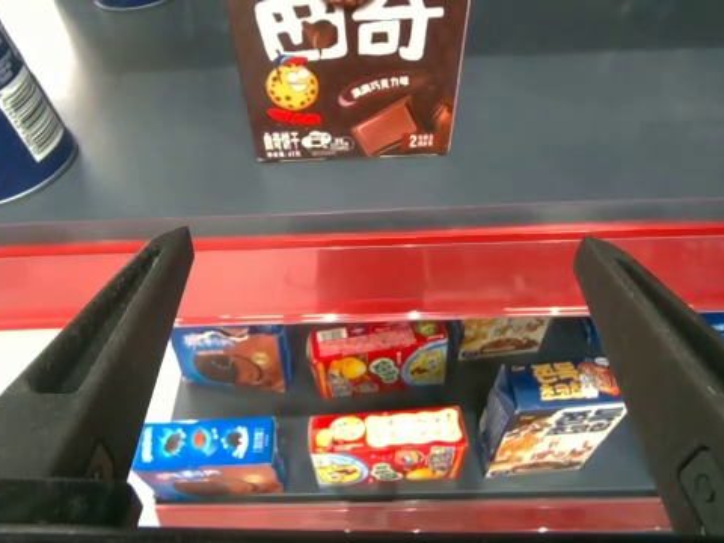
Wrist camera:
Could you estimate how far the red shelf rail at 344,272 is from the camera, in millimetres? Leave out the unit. 210
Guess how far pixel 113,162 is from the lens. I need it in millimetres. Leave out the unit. 238
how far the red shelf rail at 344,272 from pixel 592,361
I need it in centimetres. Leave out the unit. 31.7
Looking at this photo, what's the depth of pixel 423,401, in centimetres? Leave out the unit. 56.0
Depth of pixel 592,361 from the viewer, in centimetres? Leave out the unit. 43.6
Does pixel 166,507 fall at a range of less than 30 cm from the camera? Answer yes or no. No
